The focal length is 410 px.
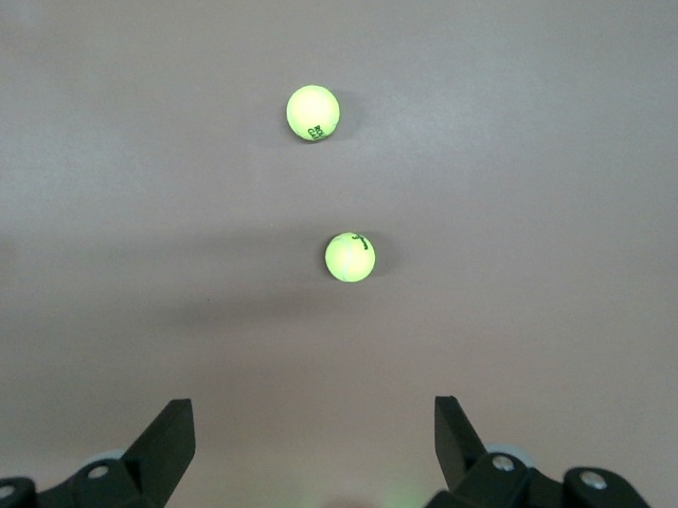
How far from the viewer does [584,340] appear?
0.61m

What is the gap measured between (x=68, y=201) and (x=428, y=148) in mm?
520

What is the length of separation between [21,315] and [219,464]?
0.39 metres

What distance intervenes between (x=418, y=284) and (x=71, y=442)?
62.5cm

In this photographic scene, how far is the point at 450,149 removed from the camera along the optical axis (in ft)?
1.83

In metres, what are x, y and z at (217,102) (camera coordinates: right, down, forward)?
(-0.168, -0.209, 0.555)

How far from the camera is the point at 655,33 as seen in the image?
52.1 centimetres

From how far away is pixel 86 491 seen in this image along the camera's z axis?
0.317 ft

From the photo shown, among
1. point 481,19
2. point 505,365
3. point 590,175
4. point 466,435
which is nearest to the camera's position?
point 466,435

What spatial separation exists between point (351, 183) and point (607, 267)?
0.39 meters

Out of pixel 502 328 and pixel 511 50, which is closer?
pixel 511 50

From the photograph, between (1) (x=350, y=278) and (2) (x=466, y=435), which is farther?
(1) (x=350, y=278)

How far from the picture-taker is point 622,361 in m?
0.61

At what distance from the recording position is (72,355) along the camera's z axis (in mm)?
639

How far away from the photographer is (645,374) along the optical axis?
0.62 metres

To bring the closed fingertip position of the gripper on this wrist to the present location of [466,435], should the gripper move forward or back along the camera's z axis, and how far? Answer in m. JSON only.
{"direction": "back", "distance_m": 0.045}

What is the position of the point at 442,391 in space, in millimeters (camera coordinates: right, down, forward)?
(156, 210, 634)

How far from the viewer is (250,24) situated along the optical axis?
21.01 inches

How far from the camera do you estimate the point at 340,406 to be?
64.4 centimetres

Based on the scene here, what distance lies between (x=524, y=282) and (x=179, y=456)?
0.56m

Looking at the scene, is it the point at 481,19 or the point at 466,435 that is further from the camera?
the point at 481,19

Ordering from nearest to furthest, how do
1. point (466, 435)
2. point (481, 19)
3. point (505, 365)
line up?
point (466, 435) → point (481, 19) → point (505, 365)

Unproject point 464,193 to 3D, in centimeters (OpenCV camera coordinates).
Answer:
(17.1, -8.7, 57.1)

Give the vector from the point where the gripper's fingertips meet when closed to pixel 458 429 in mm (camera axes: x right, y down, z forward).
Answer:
(46, -7, -40)

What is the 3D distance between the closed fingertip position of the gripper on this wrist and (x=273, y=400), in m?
0.52

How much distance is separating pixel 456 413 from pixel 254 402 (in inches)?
22.52

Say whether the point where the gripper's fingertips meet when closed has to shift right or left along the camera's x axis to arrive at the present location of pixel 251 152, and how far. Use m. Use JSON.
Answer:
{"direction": "left", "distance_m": 0.114}
